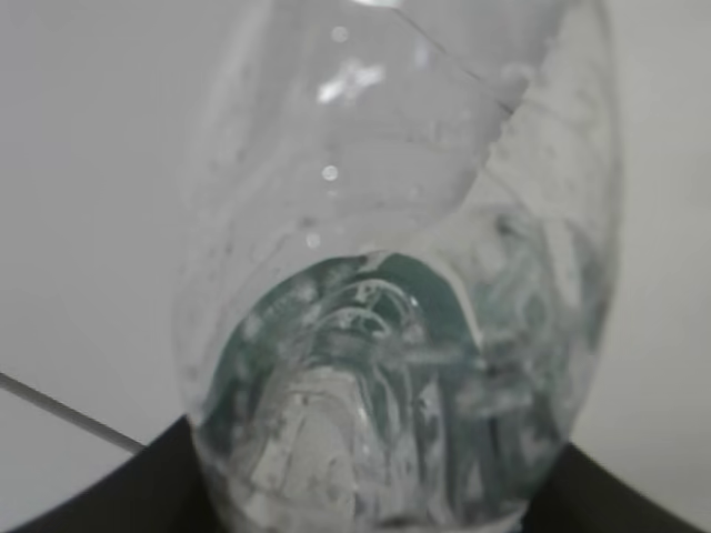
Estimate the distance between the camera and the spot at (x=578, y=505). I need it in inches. Estimated at 3 inches.
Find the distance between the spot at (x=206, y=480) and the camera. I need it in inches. Around 3 inches.
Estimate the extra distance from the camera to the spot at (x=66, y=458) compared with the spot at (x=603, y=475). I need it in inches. 10 inches.
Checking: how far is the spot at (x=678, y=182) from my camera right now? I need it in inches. About 11 inches from the camera.
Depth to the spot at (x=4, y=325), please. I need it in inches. Somewhere near 13 inches.
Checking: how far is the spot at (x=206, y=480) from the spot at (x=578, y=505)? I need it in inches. approx 2 inches
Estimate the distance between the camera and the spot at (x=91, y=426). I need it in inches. It's roughly 14 inches from the lens.
